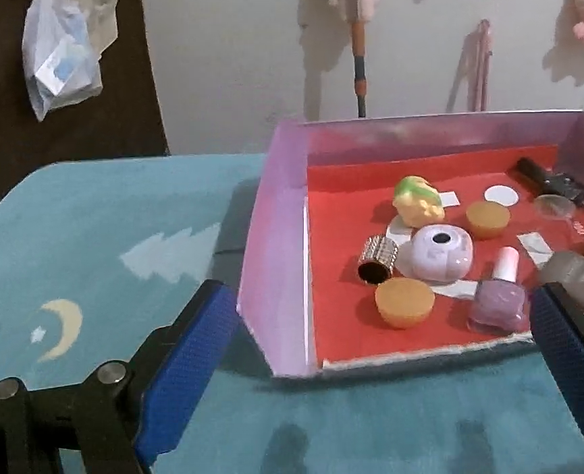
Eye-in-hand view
point (511, 3) range from camera (cm): 94.9
closer: point (162, 433) or point (255, 374): point (162, 433)
lilac round case in view: True
the glittery cylinder at (376, 259) depth value (cm): 27.6
purple nail polish bottle position in the image: (495, 303)
